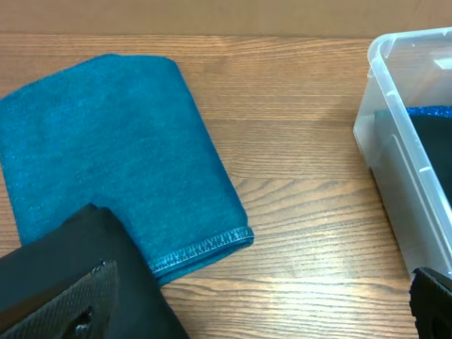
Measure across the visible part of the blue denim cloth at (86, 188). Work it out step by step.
Actual size: about 22.5 cm
Endpoints: (15, 219), (208, 135)
Size in pixels = sqrt((208 - 15)^2 + (219 - 135)^2) = 210 px
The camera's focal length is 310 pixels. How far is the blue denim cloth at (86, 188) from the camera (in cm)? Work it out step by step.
Distance = focal length * actual size / size in pixels = 310 * 22.5 / 210 = 33.2 cm
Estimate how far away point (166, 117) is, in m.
0.364
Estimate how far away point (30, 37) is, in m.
0.496
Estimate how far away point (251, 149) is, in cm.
41.2
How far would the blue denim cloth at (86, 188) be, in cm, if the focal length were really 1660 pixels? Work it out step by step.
Distance = focal length * actual size / size in pixels = 1660 * 22.5 / 210 = 177.9 cm
